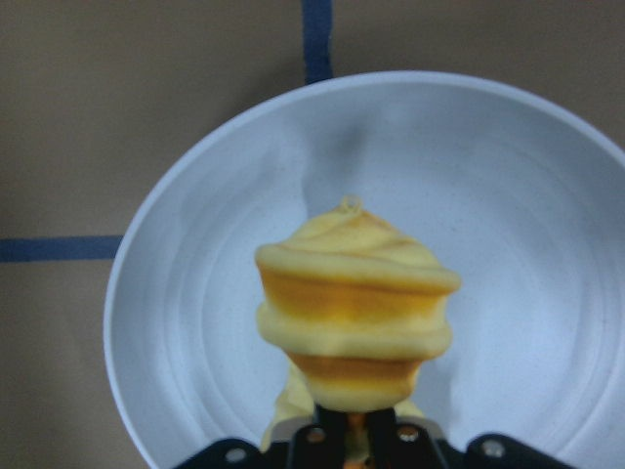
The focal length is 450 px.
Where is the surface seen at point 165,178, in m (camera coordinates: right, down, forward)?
(-0.048, -0.018, 0.146)

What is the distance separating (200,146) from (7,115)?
8.4 cm

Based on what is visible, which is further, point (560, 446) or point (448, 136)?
point (560, 446)

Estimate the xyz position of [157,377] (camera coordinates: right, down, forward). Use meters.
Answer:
(-0.061, 0.056, 0.177)

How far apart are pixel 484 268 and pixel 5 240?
19.2 cm

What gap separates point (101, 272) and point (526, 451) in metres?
0.163

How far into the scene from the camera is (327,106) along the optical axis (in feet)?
0.479

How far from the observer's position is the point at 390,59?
152mm

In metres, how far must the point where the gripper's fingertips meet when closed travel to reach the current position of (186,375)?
0.068

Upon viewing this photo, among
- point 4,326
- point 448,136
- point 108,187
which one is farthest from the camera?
point 4,326

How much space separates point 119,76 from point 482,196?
13.7cm

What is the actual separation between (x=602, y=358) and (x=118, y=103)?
0.208 meters

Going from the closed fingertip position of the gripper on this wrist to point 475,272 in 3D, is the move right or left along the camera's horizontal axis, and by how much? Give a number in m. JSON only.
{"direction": "right", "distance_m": 0.049}

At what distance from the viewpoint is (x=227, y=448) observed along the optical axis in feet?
0.346

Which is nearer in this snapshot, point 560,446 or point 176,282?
point 176,282

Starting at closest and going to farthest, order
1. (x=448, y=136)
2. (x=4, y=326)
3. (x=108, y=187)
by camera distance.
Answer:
(x=448, y=136) → (x=108, y=187) → (x=4, y=326)

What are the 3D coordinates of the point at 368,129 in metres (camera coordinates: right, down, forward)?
(0.018, -0.035, 0.151)

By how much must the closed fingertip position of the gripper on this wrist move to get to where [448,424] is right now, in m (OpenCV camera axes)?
(0.046, 0.024, 0.035)

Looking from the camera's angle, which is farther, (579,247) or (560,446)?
(560,446)

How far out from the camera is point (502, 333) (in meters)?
0.180

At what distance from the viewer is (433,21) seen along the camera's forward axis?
14.9 cm

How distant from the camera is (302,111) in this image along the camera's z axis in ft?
0.479

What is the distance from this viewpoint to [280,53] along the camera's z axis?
0.155m

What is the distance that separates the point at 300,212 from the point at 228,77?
0.054m

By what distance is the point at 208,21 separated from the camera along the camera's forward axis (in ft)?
0.505

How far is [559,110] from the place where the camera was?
0.152 m

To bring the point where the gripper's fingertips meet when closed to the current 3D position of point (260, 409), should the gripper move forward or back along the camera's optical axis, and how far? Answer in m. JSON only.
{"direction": "forward", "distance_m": 0.035}
